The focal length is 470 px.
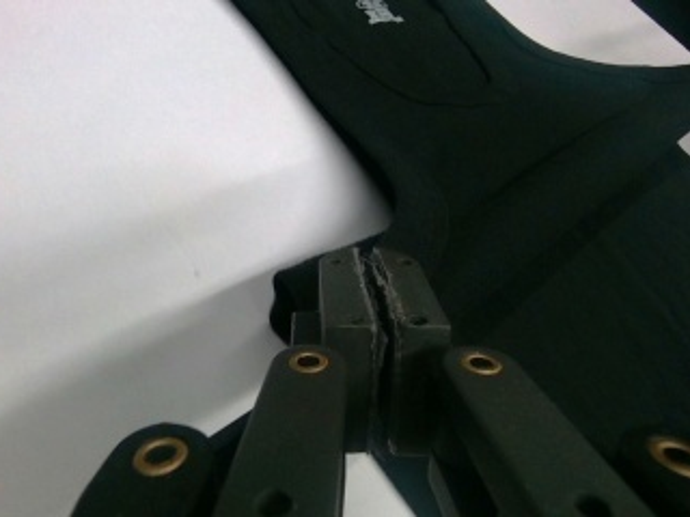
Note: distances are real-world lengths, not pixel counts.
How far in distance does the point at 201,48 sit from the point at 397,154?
0.342 ft

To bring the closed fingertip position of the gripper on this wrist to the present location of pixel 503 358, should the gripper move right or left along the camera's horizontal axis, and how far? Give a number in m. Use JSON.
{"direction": "right", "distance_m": 0.021}

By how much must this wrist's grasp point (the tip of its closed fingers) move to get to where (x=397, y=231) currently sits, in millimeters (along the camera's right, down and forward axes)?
(17, -18, 78)

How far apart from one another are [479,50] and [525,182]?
0.121 metres

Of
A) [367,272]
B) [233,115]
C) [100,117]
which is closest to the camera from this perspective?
[367,272]

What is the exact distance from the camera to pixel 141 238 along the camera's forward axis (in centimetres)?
15.4

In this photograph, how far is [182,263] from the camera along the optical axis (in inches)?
6.12

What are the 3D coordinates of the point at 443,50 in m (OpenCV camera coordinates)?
(0.063, -0.133, 0.302)

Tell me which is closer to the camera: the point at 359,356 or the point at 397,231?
the point at 359,356

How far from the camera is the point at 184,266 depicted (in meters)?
0.156

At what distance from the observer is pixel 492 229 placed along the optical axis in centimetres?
21.9

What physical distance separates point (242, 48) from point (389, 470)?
7.73 inches

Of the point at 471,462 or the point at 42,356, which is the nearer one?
the point at 471,462

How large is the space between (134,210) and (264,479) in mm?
131

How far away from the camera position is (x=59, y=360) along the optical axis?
0.126 meters

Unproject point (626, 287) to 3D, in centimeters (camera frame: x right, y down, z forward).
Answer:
(14.5, 1.5, 24.7)

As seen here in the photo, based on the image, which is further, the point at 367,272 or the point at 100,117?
the point at 100,117

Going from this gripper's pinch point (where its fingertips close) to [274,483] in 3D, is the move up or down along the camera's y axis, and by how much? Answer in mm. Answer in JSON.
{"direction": "down", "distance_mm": 17}

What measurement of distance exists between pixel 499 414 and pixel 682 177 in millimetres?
359

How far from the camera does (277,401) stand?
2.51 inches

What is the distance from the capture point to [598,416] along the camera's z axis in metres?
0.194

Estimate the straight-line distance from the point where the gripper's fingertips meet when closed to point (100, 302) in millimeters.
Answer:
83

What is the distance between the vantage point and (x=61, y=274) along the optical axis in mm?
138

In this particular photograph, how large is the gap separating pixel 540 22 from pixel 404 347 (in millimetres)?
410

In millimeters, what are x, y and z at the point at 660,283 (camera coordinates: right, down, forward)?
(172, 14, 262)

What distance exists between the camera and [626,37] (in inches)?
17.96

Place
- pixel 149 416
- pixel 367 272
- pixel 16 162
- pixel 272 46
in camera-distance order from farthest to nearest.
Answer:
pixel 272 46, pixel 16 162, pixel 149 416, pixel 367 272
